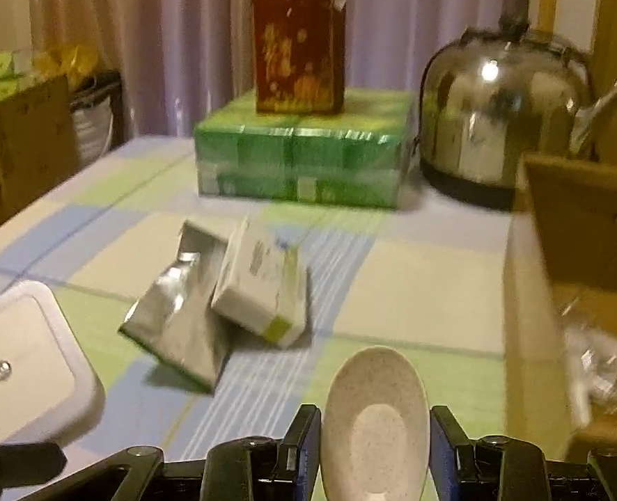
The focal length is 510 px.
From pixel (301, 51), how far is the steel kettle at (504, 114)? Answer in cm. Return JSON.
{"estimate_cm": 25.9}

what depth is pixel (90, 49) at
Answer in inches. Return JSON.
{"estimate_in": 63.1}

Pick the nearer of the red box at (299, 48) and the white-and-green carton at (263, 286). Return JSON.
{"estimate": "white-and-green carton"}

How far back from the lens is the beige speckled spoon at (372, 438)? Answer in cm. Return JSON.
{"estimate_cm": 13.7}

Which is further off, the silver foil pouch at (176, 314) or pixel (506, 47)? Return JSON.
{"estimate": "pixel (506, 47)"}

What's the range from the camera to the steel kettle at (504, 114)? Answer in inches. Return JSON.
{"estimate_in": 23.4}

